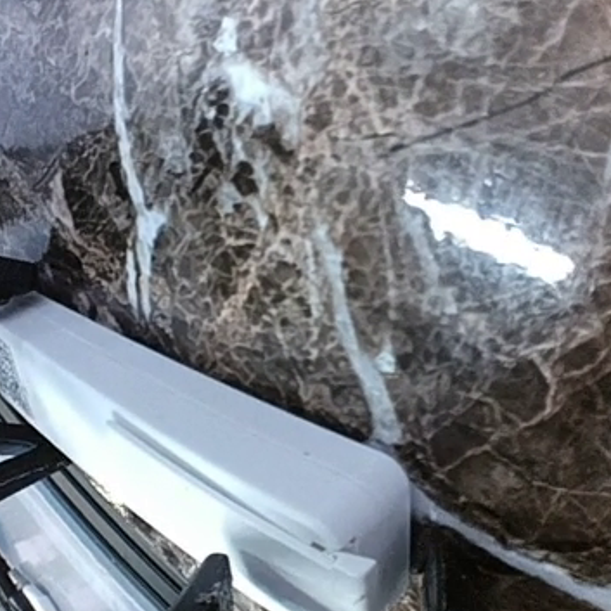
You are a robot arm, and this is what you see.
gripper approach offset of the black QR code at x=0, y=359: 0.067 m
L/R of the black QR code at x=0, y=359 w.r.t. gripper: left
